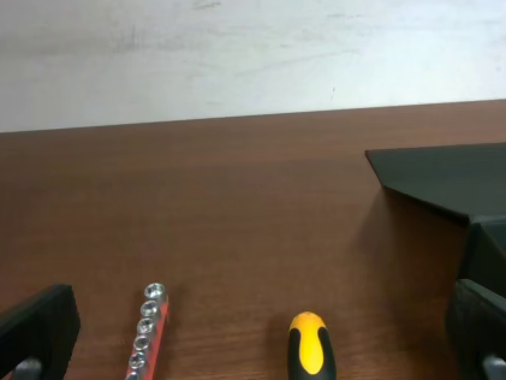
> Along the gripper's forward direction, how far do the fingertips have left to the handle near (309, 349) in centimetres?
9.1
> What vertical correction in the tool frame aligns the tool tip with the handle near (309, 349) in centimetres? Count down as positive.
13.0
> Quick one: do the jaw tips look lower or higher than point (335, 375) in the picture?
higher
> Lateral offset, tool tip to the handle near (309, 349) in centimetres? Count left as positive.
-2.8
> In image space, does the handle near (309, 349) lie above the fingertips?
no
